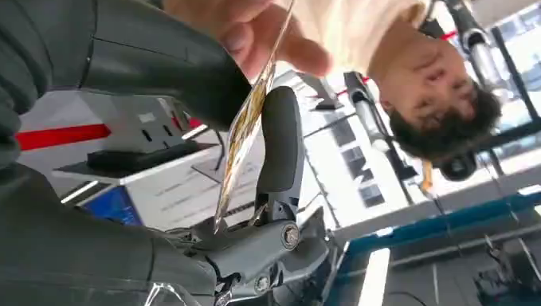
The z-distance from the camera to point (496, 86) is 162.7cm.
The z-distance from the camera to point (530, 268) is 168.8cm.
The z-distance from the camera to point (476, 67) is 165.1cm.
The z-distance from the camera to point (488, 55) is 163.6cm.
